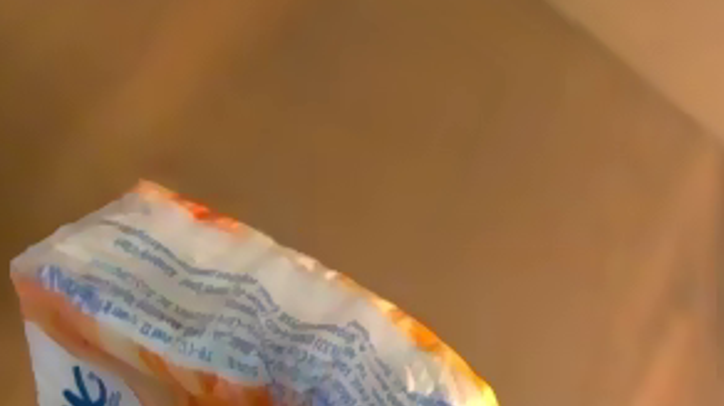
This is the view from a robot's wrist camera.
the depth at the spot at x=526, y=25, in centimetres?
33.3 cm from the camera.
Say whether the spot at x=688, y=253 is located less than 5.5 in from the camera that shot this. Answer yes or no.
No.
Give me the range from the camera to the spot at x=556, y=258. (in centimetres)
Roughly 29.6 cm from the viewpoint.
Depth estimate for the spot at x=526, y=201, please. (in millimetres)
Looks like 299 mm.
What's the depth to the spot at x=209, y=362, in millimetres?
Looks like 93 mm.
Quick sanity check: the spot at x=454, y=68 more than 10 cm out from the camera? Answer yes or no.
Yes.
